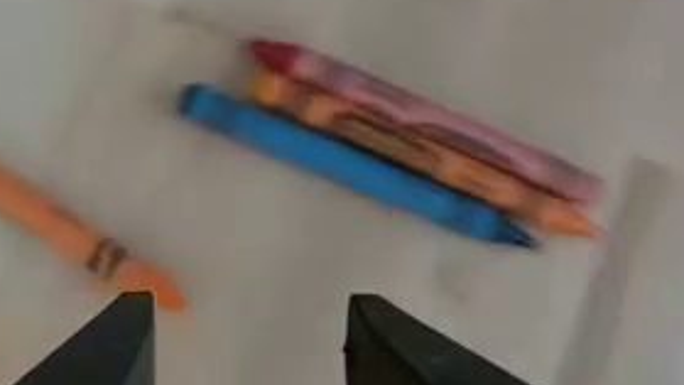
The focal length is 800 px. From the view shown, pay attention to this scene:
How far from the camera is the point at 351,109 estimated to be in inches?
7.51

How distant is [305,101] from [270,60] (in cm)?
1.3

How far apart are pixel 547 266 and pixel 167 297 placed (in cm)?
9.3

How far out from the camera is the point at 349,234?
195mm

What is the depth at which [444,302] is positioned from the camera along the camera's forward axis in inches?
7.86

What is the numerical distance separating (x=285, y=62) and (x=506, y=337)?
0.278 feet

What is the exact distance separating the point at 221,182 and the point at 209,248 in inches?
0.63

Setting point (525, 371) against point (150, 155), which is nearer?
point (150, 155)

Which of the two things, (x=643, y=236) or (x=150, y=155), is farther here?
(x=643, y=236)

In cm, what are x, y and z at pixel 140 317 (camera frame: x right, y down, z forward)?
(-2.4, 1.5, 9.3)

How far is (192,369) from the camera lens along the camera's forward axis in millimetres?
182

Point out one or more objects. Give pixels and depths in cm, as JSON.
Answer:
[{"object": "orange crayon", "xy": [1, 190], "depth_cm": 16.9}]

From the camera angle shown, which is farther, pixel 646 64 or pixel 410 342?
pixel 646 64

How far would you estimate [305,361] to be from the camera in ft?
0.620

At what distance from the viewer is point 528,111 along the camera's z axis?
0.210 m

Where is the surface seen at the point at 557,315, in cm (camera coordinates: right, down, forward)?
(5.1, 3.0, 20.7)

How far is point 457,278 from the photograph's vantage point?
201mm

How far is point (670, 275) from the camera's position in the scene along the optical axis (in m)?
0.216
